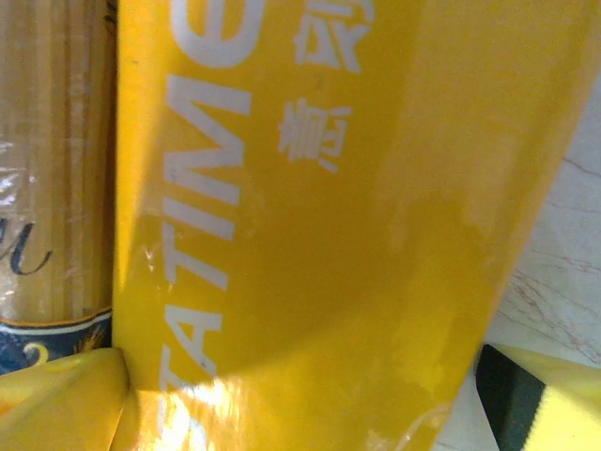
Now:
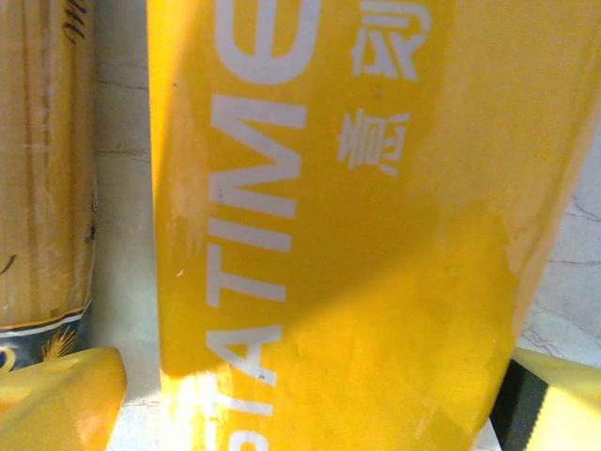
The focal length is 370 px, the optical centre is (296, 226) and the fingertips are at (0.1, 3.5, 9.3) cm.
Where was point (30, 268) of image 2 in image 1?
[64, 266]
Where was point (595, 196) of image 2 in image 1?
out of view
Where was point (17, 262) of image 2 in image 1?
[52, 259]
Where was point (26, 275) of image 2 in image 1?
[60, 273]
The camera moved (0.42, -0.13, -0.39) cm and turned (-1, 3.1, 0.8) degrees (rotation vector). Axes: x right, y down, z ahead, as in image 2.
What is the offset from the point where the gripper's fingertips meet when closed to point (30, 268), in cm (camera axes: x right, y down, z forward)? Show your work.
Same point in image 1: (64, 266)
Lens distortion: small
With the camera's turn undone = (64, 266) rotated by (1, -3.1, -0.8) degrees = (36, 264)
Parallax in x = 36 − 30 = 6 px, too small to triangulate
Depth by eye ≈ 7.8 cm
Right of the camera = (x − centre x) × depth ÷ focal length = (30 − 296) × 7.8 ÷ 370 = -5.6 cm
Down from the camera = (y − centre y) × depth ÷ focal length = (268 − 226) × 7.8 ÷ 370 = 0.9 cm
From the fingertips = (right, down, depth) − fingertips = (-5.6, 0.9, 7.8) − (0.1, 3.5, 9.3) = (-5.7, -2.6, -1.5) cm
Between the fingers? no
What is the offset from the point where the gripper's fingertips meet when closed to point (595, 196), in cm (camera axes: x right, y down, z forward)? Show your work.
Same point in image 1: out of view, so can't triangulate
Depth by eye ≈ 8.2 cm
Right of the camera = (x − centre x) × depth ÷ focal length = (595 − 296) × 8.2 ÷ 370 = 6.6 cm
Down from the camera = (y − centre y) × depth ÷ focal length = (196 − 226) × 8.2 ÷ 370 = -0.7 cm
From the fingertips = (right, down, depth) − fingertips = (6.6, -0.7, 8.2) − (0.1, 3.5, 9.3) = (6.5, -4.2, -1.1) cm
Between the fingers? no
